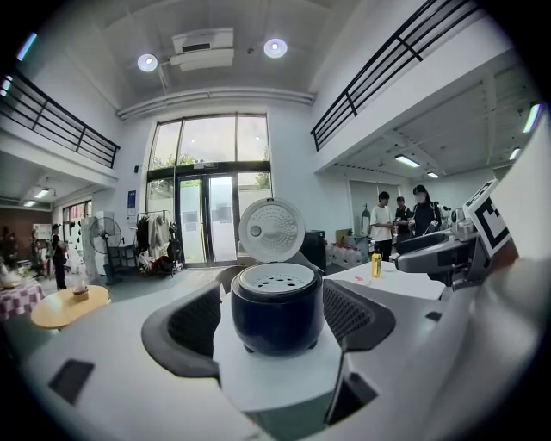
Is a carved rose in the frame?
no
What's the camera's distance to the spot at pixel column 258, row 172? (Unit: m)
3.96 meters
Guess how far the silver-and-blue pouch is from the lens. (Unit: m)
no silver-and-blue pouch in this image
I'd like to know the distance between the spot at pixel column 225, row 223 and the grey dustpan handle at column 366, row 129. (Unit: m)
no grey dustpan handle visible
